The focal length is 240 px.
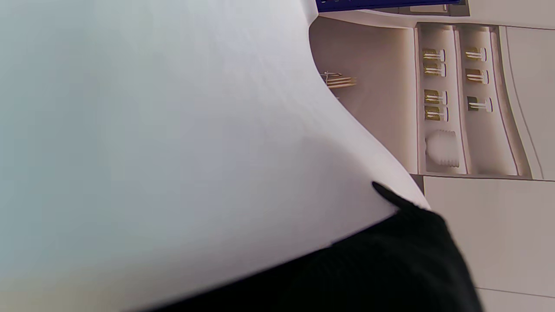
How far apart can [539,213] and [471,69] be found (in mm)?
408

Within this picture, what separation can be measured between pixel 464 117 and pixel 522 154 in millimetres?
144

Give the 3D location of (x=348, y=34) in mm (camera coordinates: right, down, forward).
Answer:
(231, -390, 754)

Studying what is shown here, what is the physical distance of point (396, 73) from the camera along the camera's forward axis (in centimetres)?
67.6

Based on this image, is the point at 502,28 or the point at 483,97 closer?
the point at 483,97

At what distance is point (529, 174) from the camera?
1.702 feet

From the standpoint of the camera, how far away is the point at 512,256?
45.2 centimetres

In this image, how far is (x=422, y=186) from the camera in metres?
0.534

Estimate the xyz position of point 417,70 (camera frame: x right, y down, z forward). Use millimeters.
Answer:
(405, -246, 675)

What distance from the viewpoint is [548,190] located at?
49.8 cm

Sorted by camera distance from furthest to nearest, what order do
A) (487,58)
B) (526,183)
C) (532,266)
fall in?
(487,58)
(526,183)
(532,266)

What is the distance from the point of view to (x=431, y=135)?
0.587 meters

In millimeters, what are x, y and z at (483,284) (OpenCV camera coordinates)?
(393, 243, 441)

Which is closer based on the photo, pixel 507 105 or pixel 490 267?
pixel 490 267

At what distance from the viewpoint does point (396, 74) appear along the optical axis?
67.5 cm

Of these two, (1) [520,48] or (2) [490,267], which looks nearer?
(2) [490,267]

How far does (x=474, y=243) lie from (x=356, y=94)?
435 mm

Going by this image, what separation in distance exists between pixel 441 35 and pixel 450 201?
1.730 feet

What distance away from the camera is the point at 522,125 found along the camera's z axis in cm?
57.5

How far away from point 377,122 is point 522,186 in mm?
332

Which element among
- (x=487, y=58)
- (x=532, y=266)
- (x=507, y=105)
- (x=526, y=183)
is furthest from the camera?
(x=487, y=58)

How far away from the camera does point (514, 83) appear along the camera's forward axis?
0.630m

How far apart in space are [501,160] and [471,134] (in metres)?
0.084
